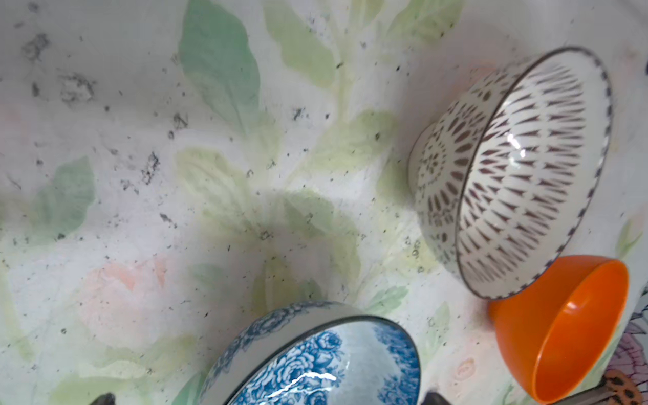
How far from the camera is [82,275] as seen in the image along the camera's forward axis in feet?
0.42

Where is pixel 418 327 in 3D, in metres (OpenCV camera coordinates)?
(0.069, 0.088, 0.270)

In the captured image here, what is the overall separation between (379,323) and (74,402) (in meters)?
0.14

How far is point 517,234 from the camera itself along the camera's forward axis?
0.744ft

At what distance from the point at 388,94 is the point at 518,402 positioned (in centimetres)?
39.1

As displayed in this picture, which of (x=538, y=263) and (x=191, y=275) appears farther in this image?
(x=538, y=263)

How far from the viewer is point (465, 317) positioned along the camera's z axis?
302 millimetres

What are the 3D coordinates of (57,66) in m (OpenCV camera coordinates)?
(-0.092, -0.044, 0.108)

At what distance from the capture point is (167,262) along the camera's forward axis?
148 millimetres

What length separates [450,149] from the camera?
0.16m

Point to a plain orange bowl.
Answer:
(562, 322)

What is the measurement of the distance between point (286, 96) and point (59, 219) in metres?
0.11

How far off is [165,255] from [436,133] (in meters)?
0.14

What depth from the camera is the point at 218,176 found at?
151 mm

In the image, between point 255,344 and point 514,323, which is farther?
point 514,323

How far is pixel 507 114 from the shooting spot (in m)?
0.22

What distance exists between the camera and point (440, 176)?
16.1 centimetres

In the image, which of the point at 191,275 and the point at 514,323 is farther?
the point at 514,323
